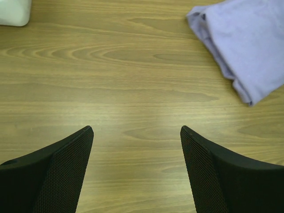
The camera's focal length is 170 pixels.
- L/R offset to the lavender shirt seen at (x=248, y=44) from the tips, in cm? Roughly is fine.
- Right by 22 cm.
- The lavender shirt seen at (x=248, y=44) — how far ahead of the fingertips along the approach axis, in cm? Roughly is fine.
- 24 cm.
